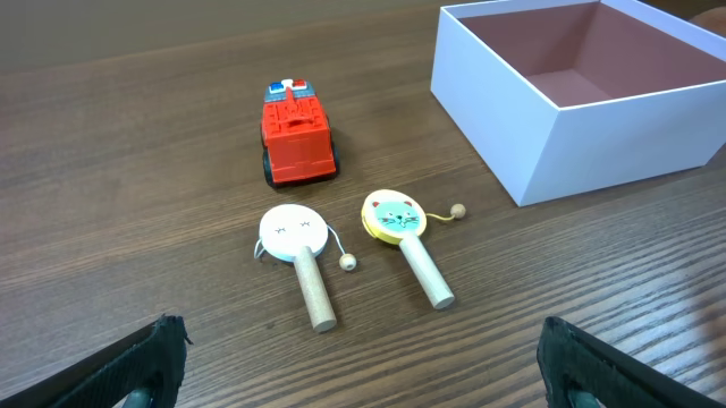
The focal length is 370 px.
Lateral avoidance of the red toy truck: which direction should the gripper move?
right
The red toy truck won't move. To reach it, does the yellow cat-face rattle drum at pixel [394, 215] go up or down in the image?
up
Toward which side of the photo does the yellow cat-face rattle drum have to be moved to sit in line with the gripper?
left
